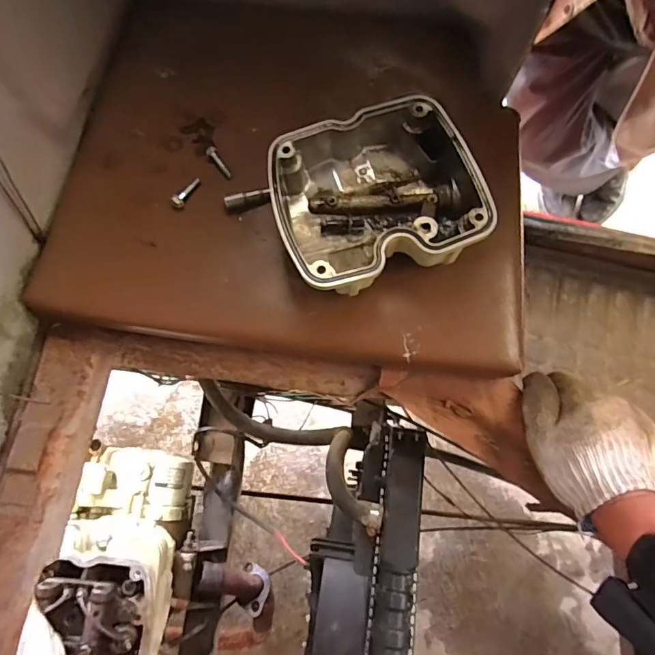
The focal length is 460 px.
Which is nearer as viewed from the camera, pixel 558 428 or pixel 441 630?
pixel 558 428

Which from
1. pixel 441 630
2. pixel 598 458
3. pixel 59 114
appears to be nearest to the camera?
pixel 598 458

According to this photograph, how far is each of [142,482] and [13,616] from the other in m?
0.329

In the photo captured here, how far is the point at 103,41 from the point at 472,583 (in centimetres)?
115.7

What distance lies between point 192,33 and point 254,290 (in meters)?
0.312

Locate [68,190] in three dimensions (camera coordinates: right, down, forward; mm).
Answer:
(-241, -128, 424)

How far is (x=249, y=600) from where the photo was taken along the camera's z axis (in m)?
0.693

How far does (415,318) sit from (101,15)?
16.39 inches

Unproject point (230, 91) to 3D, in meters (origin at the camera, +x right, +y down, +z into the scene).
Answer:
(-0.099, -0.241, 0.465)

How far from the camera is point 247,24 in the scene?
492 millimetres

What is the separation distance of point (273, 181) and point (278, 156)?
2.1 cm

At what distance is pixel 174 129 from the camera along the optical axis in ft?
1.465

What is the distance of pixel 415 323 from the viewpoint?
1.327 feet

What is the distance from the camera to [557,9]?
0.511m

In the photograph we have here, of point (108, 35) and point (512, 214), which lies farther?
point (108, 35)

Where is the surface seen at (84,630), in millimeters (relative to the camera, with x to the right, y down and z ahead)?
(-241, 300, 452)

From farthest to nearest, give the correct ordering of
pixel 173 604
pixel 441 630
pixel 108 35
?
pixel 441 630 > pixel 173 604 > pixel 108 35

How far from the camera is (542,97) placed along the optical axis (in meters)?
0.783

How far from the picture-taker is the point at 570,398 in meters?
0.390

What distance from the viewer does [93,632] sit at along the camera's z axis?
45.3 cm

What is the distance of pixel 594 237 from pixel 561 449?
47.1 centimetres

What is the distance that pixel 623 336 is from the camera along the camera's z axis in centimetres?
78.4
